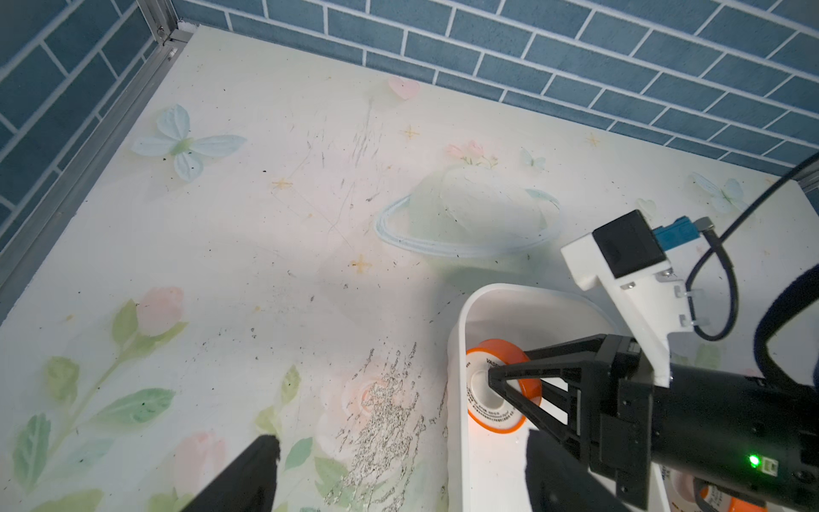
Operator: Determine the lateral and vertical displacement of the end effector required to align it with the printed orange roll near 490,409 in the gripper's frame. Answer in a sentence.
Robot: It's 81 millimeters to the right and 131 millimeters down.
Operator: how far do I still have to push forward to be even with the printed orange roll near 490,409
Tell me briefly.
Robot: About 115 millimeters.
